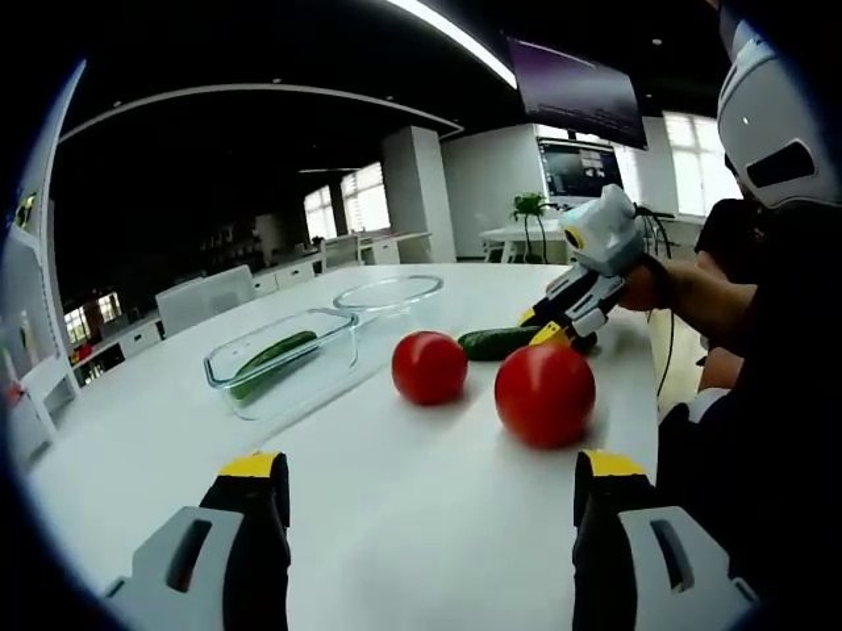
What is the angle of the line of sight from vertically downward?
~71 degrees
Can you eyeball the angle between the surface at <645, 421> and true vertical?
~90 degrees
